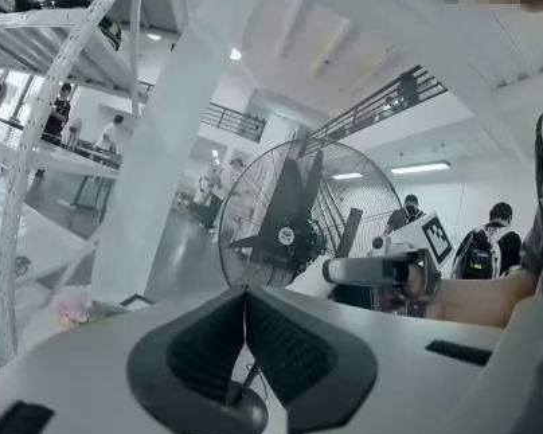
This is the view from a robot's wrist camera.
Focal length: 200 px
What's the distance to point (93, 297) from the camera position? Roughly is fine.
Approx. 1 ft
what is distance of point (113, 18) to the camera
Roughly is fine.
Approx. 2 ft
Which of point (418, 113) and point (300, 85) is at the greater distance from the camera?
Point (300, 85)
